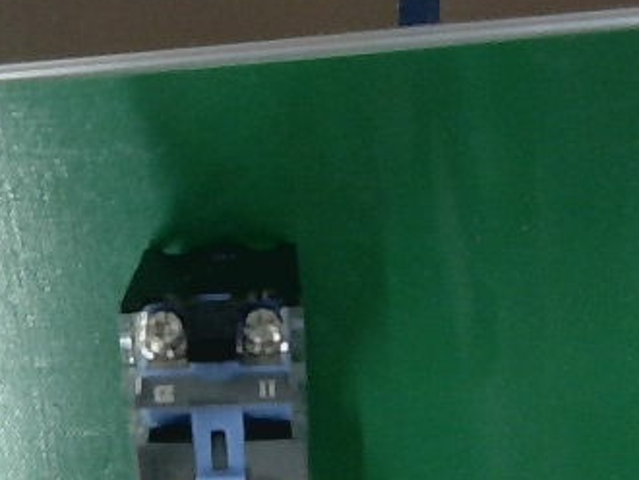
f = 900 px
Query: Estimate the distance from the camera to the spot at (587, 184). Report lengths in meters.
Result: 0.175 m
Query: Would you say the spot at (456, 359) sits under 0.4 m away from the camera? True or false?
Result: True
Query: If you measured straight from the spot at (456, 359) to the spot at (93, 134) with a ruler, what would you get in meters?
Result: 0.084 m
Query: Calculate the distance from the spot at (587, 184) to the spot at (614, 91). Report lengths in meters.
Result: 0.018 m
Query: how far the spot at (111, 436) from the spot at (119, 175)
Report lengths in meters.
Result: 0.055 m
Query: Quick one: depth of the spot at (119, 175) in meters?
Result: 0.169 m
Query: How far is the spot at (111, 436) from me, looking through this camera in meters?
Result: 0.183 m
